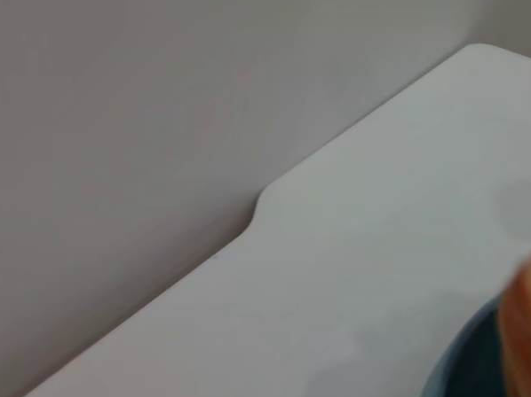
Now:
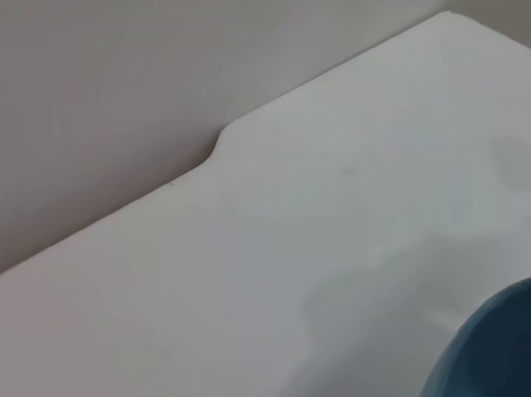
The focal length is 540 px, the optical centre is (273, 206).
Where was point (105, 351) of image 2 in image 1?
out of view
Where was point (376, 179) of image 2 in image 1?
[421, 227]
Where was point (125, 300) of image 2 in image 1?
[182, 381]
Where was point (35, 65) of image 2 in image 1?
[80, 168]
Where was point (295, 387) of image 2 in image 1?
out of view
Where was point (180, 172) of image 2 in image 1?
[226, 239]
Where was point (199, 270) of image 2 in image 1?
[251, 343]
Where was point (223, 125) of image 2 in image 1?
[259, 191]
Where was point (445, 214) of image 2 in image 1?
[498, 258]
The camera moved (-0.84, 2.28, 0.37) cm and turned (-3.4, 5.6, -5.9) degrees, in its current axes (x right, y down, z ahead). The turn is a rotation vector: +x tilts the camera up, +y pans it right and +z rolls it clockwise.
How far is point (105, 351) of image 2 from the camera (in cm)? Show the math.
In image 1: out of view, so can't triangulate
Depth ≈ 29.8 cm
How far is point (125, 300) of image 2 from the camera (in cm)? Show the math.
In image 1: (182, 381)
Lens distortion: small
Without the rotation = (182, 381) rotated by (3.4, -5.6, 5.9) degrees = (113, 337)
Disparity in y = 337 − 300 = 37 px
Pixels from centre = 337 − 206 = 131 px
Depth = (focal length × move down − pixels from centre × move ahead) / disparity = (540 × 2.28 − 131 × 0.37) / 37 = (1231.2 − 48.47) / 37 = 1182.73 / 37 = 32.0 cm
